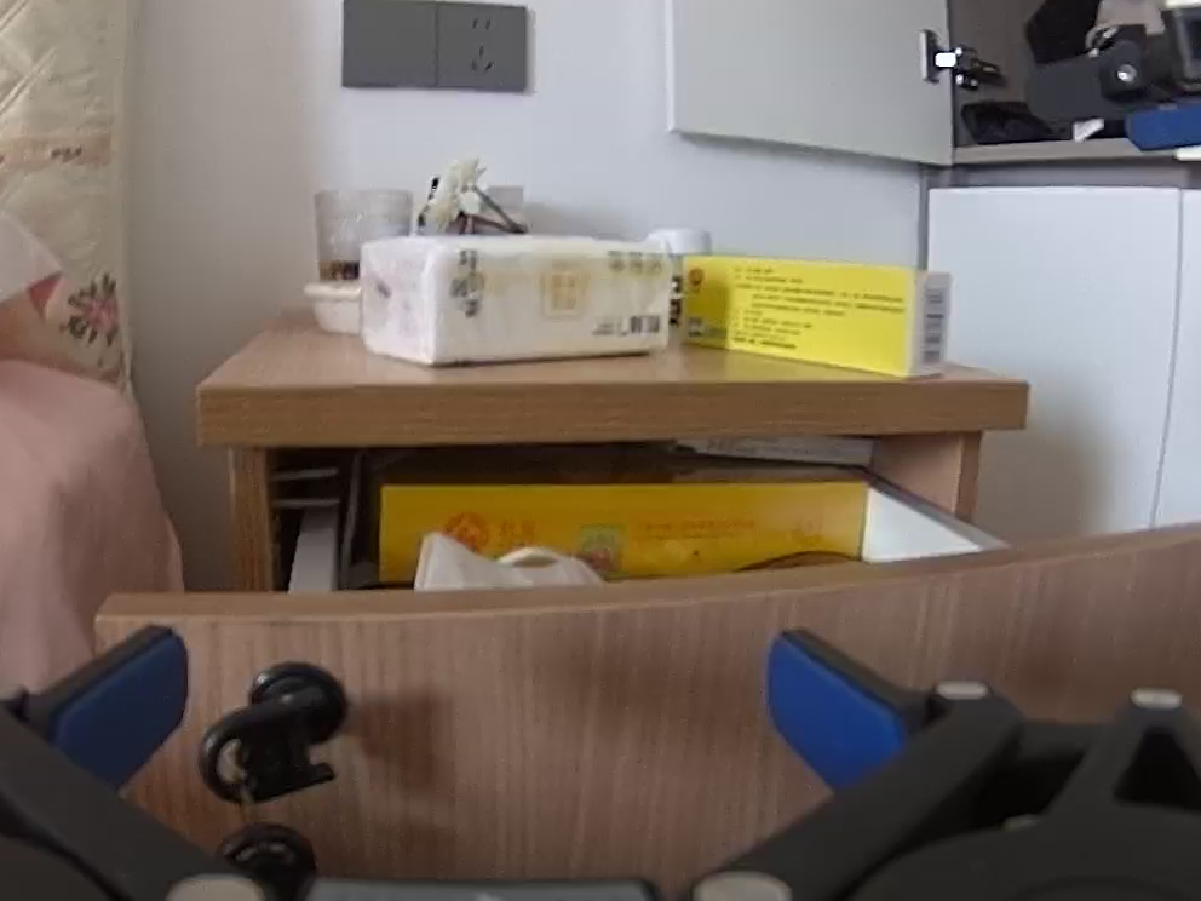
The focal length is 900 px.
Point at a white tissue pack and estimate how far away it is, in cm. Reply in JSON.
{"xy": [436, 300], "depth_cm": 39.4}
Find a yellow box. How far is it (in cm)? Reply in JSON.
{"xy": [631, 531], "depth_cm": 44.5}
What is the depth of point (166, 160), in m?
0.737
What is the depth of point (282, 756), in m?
0.186
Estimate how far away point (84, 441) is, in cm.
47.4
